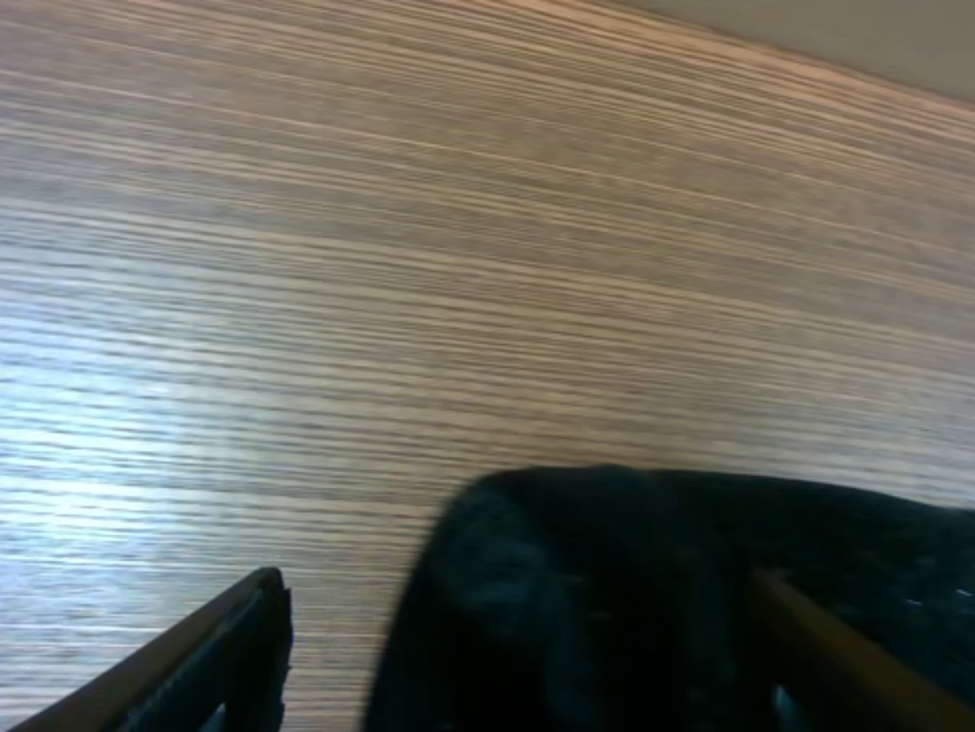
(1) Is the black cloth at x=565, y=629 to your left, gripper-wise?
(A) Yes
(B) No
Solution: (B)
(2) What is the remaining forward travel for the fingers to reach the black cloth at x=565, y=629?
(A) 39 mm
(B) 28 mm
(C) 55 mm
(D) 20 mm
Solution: (C)
